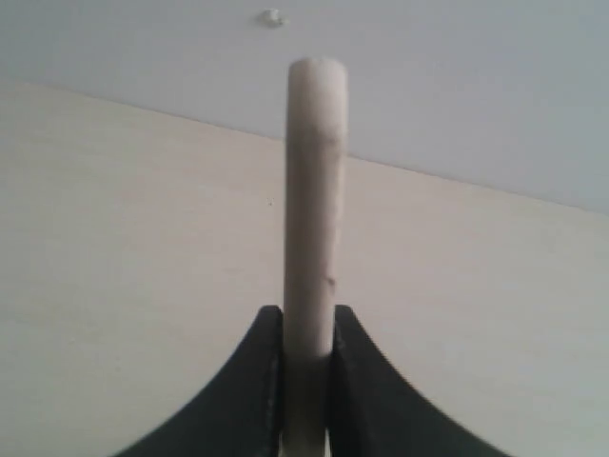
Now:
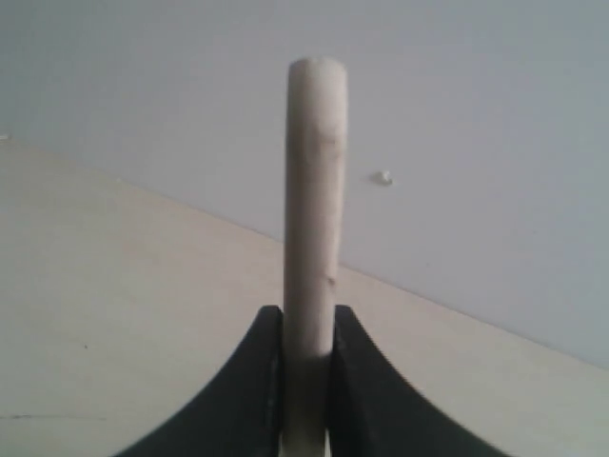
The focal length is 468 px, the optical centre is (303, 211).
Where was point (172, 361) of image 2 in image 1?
[43, 294]
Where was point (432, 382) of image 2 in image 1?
[346, 248]
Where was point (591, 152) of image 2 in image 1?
out of view
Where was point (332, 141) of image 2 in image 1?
moved
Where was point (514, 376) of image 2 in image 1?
[424, 223]
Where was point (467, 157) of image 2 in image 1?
out of view
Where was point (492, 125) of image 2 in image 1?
out of view
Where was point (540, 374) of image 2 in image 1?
[448, 216]
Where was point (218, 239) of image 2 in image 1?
[79, 127]
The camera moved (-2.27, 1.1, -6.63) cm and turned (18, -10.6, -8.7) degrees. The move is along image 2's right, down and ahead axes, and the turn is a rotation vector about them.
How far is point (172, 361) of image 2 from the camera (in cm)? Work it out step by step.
Match in image 1: (43, 294)
Lens distortion: small
Without the rotation = (43, 294) rotated by (-18, 10.6, 8.7) degrees = (108, 409)
Disparity in x = 108 - 172 = -64 px
Pixels from centre = 108 - 303 = -195 px
Depth = (focal length * move right - pixels from centre * move ahead) / disparity = (468 * (-2.27) - (-195) * (-6.63)) / (-64) = (-1062.36 - 1292.85) / (-64) = -2355.21 / (-64) = 36.8 cm
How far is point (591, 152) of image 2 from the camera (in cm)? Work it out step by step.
Match in image 1: out of view, so can't triangulate
Estimated depth: about 48.1 cm
